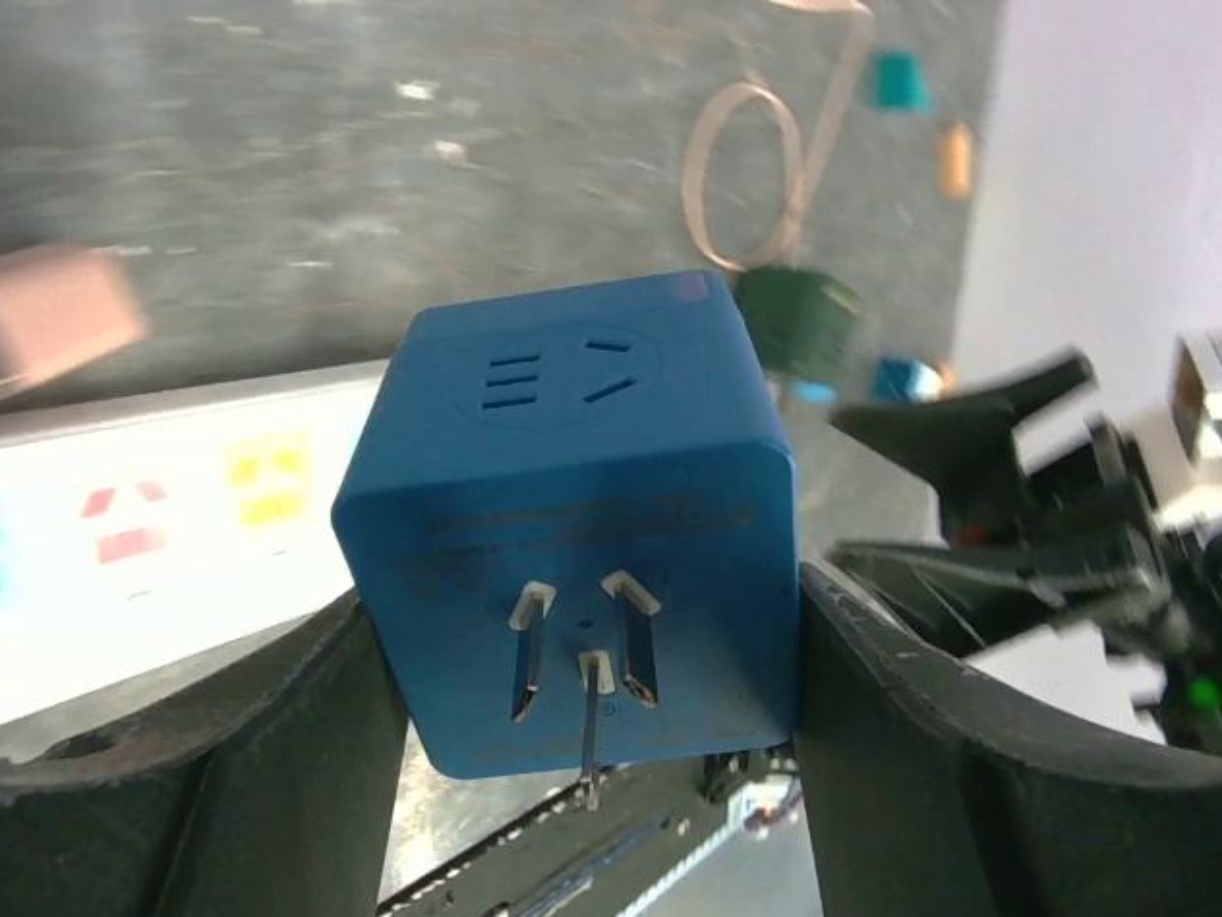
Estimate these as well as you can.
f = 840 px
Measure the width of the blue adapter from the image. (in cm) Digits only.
6
